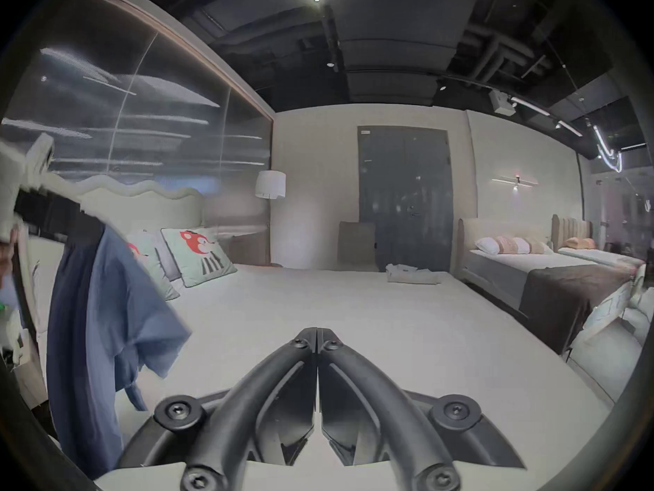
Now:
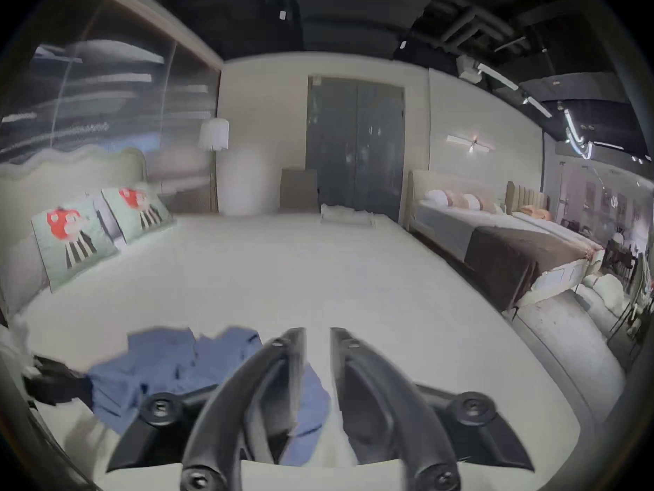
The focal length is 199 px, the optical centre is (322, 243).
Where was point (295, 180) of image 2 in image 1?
[354, 236]
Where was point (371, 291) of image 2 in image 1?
[456, 353]
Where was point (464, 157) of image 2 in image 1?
[510, 198]
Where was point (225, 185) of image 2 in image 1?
[279, 234]
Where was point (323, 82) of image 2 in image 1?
[372, 131]
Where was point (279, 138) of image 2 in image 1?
[332, 190]
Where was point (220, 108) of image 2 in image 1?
[274, 158]
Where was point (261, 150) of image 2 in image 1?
[315, 201]
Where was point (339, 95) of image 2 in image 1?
[387, 146]
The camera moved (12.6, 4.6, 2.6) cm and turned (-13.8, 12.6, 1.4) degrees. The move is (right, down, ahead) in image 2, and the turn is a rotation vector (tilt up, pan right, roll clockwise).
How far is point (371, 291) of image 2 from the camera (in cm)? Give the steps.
In image 1: (456, 353)
Lens distortion: too large to triangulate
Depth by eye: about 48.2 cm
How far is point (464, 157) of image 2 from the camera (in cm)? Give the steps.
In image 1: (510, 198)
Lens distortion: too large to triangulate
Depth by eye: about 256.7 cm
